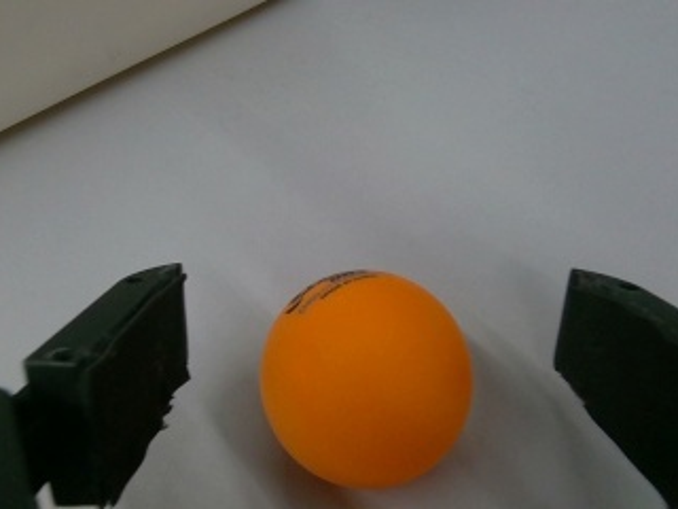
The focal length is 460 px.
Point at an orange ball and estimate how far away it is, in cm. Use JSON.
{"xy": [365, 365], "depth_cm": 7.4}
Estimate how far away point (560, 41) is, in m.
0.184
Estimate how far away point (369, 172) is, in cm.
14.8
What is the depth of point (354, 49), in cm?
18.8
